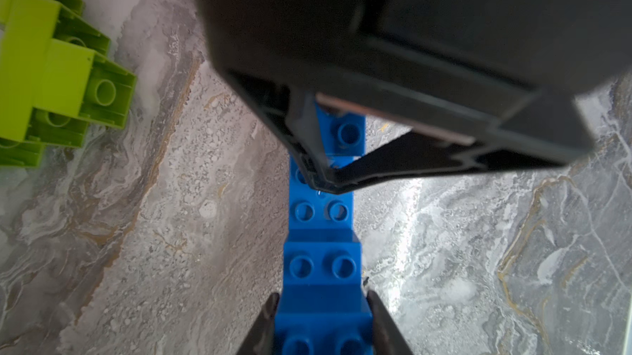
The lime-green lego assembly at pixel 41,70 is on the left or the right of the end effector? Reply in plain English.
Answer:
Easy: left.
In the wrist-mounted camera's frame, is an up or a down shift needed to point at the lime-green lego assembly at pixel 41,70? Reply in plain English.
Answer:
Looks like up.
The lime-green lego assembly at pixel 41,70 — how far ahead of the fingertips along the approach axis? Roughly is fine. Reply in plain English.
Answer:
The lime-green lego assembly at pixel 41,70 is 0.05 m ahead.
